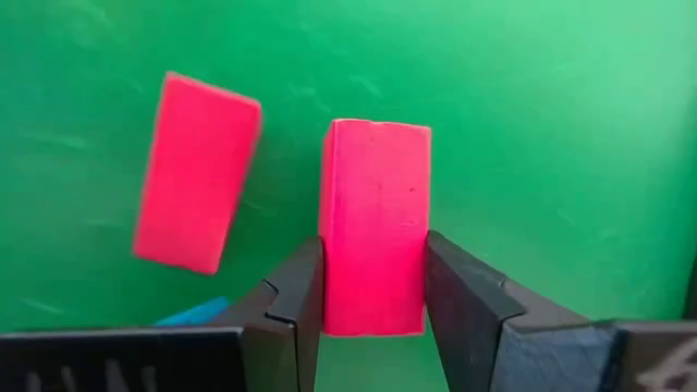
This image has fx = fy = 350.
- Which has the lower depth value, the point at <532, 298> or the point at <643, 179>?
- The point at <532, 298>
- Find the depth of the point at <492, 237>. Give it in centimetres. No need to be exact.
- About 15 centimetres
- What's the camera-distance offset of the point at <62, 62> beyond the point at <302, 310>, in centimetres? No need to be exact.
- About 6 centimetres
- From the camera's point of view, is the point at <539, 319> or the point at <400, 88> farther away?
- The point at <400, 88>
